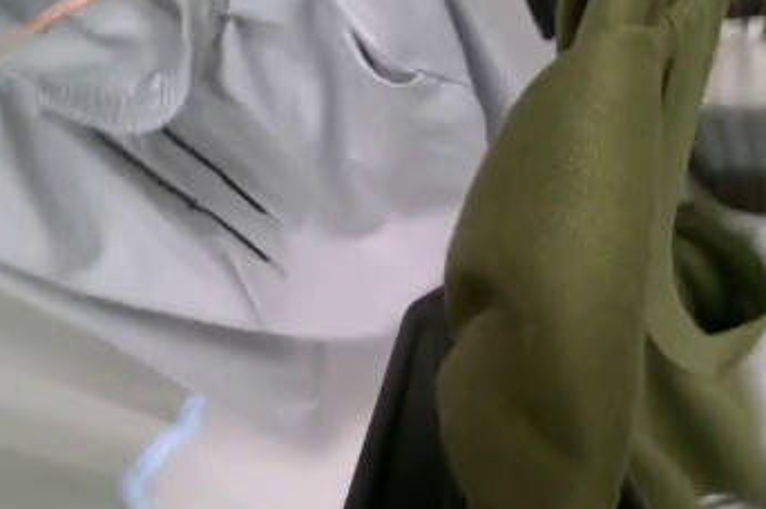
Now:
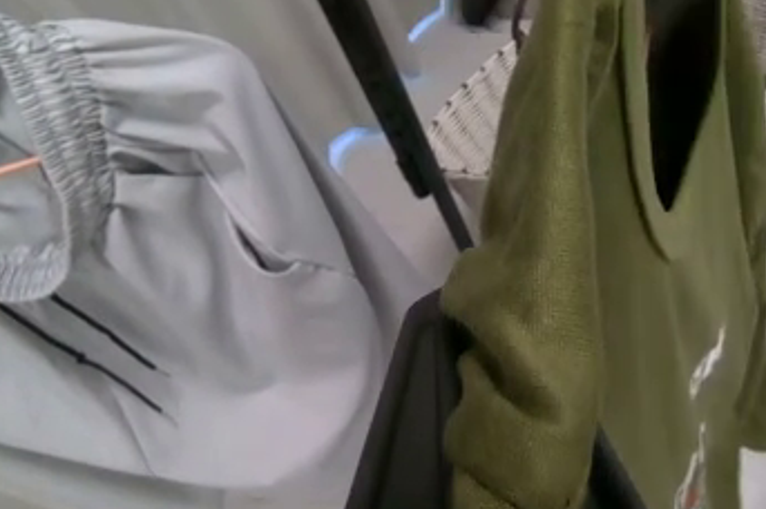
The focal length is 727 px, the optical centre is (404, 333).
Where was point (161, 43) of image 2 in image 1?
out of view
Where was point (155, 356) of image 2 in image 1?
[266, 199]
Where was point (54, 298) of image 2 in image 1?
[168, 132]
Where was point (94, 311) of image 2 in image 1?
[207, 148]
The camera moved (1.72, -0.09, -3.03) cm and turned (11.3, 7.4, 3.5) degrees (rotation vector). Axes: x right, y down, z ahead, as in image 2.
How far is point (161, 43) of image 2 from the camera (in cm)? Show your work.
Same point in image 1: out of view, so can't triangulate
Depth by eye ≈ 41.0 cm
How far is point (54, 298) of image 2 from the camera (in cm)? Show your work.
Same point in image 1: (168, 132)
Lens distortion: small
With the camera's turn undone = (168, 132) rotated by (-11.3, -7.4, -3.5) degrees = (61, 292)
Parallax in x = 61 - 54 = 7 px, too small to triangulate
Depth by eye ≈ 49.2 cm
